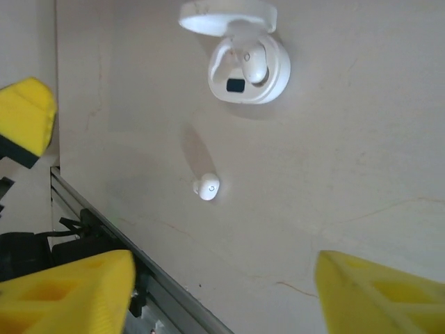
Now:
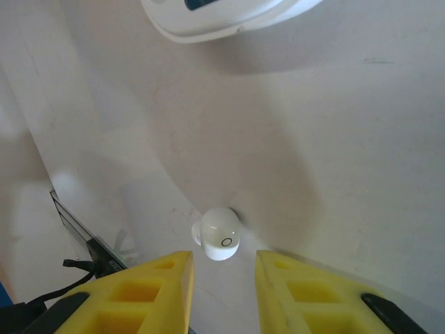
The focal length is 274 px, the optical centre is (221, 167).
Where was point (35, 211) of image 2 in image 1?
[32, 179]
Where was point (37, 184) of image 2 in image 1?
[43, 157]
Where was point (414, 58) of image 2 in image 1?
[288, 125]
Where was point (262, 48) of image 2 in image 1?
[247, 109]
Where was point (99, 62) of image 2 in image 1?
[162, 88]
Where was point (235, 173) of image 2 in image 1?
[223, 158]
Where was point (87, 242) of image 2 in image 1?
[81, 210]
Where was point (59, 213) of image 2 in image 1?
[51, 187]
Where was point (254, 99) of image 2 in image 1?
[240, 127]
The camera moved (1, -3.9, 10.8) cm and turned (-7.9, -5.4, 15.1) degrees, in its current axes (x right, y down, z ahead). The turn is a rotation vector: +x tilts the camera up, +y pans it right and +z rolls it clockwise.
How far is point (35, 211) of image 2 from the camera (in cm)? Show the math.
Match in image 1: (32, 179)
Lens distortion: small
Corrected for the turn = (32, 179) rotated by (7.9, 5.4, -15.1) degrees = (73, 185)
Parallax in x = 73 - 35 = 38 px
Pixels from centre = 73 - 221 = -148 px
Depth = (focal length * move right - pixels from centre * move ahead) / parallax = (274 * 1 - (-148) * 10.8) / 38 = (274 - (-1598.4)) / 38 = 1872.4 / 38 = 49.3 cm
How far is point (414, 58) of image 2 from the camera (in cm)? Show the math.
Match in image 1: (288, 125)
Lens distortion: small
Corrected for the turn = (288, 125) rotated by (7.9, 5.4, -15.1) degrees = (299, 63)
Parallax in x = 299 - 414 = -115 px
Pixels from centre = 299 - 221 = 78 px
Depth = (focal length * move right - pixels from centre * move ahead) / parallax = (274 * 1 - 78 * 10.8) / (-115) = (274 - 842.4) / (-115) = -568.4 / (-115) = 4.9 cm
